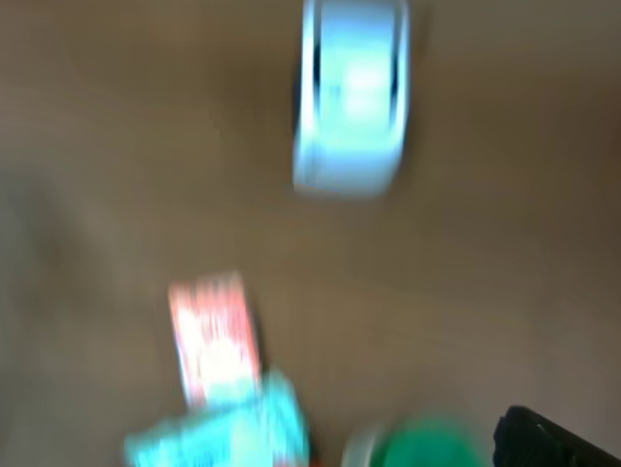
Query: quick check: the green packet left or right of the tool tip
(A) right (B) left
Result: B
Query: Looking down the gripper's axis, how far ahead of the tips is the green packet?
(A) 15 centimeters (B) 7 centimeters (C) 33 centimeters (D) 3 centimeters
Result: A
